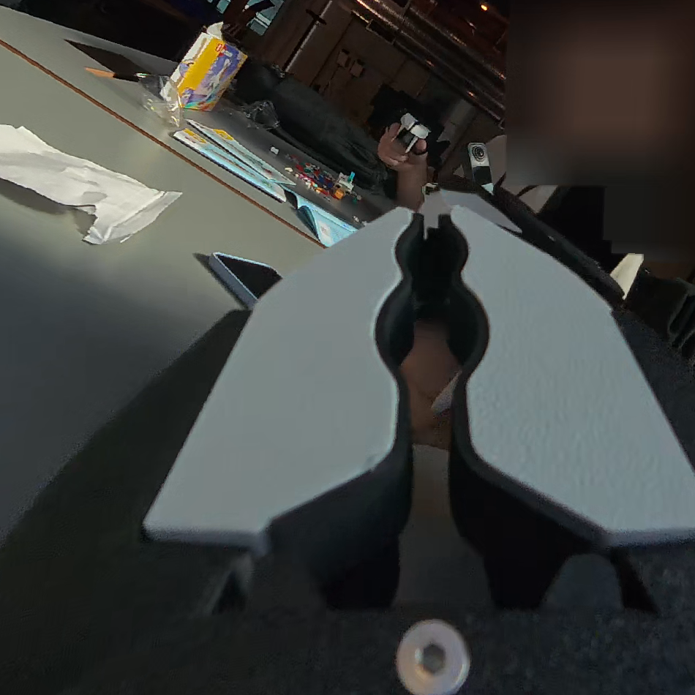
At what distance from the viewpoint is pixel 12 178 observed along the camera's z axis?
1.257 feet

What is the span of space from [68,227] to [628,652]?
41.9cm

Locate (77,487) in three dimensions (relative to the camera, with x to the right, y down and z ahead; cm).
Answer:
(-3.0, 1.5, 7.8)

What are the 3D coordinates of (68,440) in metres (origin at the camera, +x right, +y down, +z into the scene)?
(-0.101, 0.031, 0.251)

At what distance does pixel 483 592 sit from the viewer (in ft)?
1.053

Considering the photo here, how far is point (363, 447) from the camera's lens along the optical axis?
0.076 metres

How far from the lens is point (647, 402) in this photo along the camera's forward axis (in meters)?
0.075

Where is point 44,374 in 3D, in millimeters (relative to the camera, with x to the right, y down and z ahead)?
(-123, 7, 276)

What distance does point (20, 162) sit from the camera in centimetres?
41.9

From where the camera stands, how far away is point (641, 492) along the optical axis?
0.217ft

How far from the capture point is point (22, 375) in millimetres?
267

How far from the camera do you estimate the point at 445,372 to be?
26.6cm

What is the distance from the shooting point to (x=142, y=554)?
0.070 metres

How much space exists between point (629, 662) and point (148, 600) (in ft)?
0.148
